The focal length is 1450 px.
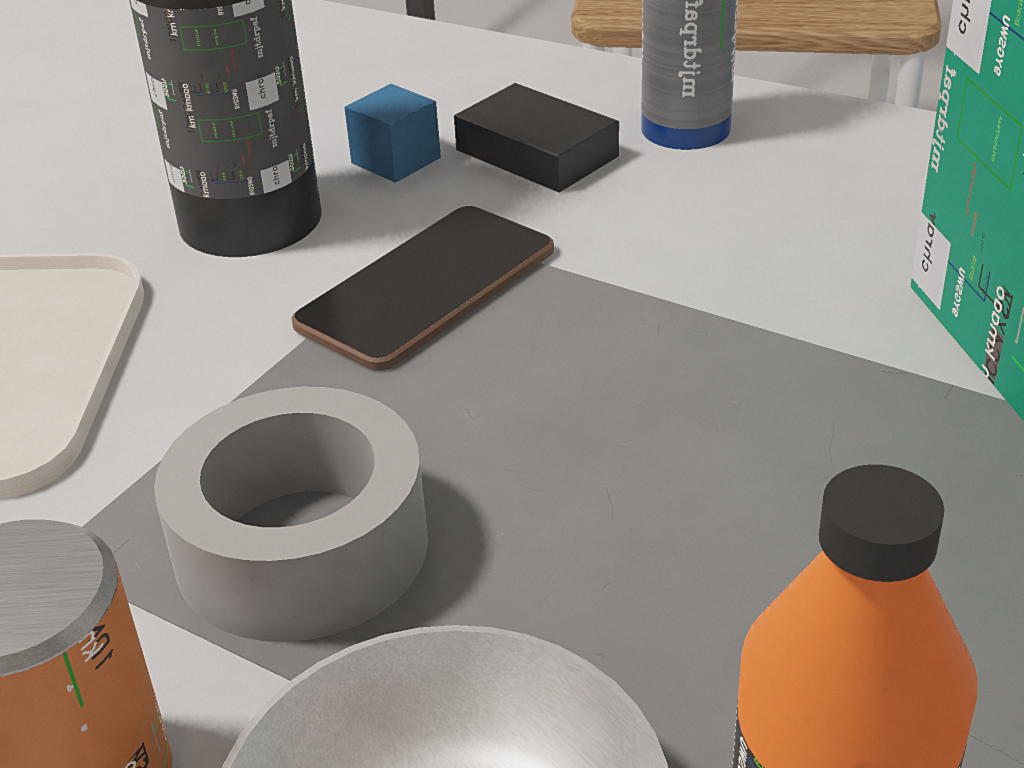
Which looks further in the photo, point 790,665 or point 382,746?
point 382,746

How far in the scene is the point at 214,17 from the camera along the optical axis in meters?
0.77

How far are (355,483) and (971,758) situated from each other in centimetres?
29.4

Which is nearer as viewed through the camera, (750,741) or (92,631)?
(750,741)

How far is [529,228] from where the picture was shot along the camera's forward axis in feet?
2.80

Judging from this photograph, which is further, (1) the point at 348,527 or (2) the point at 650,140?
(2) the point at 650,140

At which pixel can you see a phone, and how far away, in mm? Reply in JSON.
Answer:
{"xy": [422, 287], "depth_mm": 808}

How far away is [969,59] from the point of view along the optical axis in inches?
27.33

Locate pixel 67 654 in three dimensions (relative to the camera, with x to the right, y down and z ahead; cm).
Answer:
(-14.6, 8.9, 47.5)

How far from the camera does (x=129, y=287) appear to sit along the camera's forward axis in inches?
32.77

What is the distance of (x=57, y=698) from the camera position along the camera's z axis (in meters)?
0.48

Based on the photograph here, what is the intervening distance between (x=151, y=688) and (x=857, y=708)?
0.908ft

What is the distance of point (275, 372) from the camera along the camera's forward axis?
0.77 meters

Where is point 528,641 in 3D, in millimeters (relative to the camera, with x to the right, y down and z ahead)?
(6, 98, 553)

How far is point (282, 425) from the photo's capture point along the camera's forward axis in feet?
2.17

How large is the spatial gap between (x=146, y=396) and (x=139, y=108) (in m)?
0.34

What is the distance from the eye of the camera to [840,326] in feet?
2.55

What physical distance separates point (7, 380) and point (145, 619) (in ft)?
0.67
